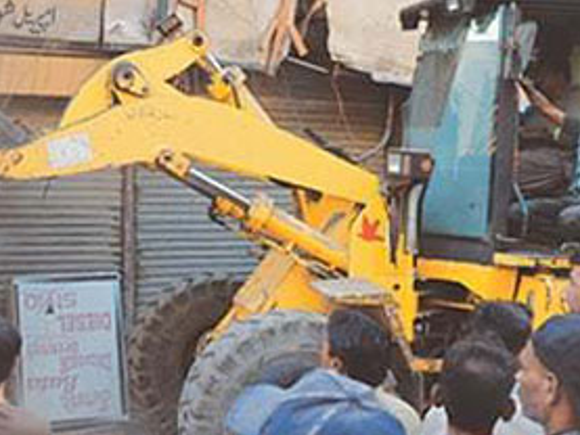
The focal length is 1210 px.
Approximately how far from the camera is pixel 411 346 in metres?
6.79

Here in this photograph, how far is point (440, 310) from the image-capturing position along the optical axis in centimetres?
701

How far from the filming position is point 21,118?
26.8ft

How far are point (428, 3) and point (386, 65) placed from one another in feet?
9.36

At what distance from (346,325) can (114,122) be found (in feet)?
9.09

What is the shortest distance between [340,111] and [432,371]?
3629 mm

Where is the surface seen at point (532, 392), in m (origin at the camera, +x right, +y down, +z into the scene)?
(0.58, 0.43, 3.03)

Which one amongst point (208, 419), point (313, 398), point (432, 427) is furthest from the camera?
point (208, 419)

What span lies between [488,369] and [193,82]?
4.43m

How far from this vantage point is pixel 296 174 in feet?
21.7

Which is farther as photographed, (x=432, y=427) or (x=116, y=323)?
(x=116, y=323)

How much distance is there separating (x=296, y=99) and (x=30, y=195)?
2.33 m

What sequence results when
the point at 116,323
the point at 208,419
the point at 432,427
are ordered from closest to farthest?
the point at 432,427, the point at 208,419, the point at 116,323

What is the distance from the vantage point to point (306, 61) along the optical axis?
957cm

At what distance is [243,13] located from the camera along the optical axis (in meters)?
9.02

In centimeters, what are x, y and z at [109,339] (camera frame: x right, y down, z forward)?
(-124, 85, 830)

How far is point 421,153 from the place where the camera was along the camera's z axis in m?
6.53

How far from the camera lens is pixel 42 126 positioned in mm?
8257

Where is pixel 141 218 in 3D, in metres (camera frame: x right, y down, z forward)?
(-1.10, 0.01, 8.97)

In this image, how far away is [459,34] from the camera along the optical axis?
21.6 ft

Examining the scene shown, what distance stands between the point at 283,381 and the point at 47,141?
315 centimetres

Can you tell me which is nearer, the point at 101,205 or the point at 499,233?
the point at 499,233

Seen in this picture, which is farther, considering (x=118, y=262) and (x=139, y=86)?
(x=118, y=262)
